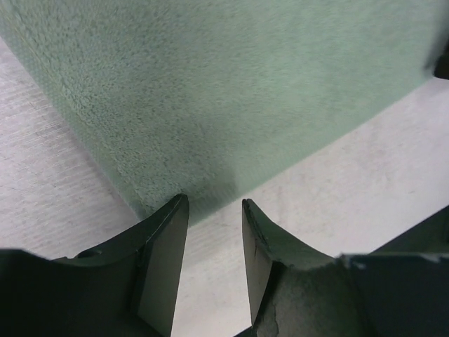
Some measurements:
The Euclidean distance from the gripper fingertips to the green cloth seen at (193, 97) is 5.6cm.
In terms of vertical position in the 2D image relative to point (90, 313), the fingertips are further up.
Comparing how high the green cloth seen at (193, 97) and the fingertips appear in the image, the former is higher.
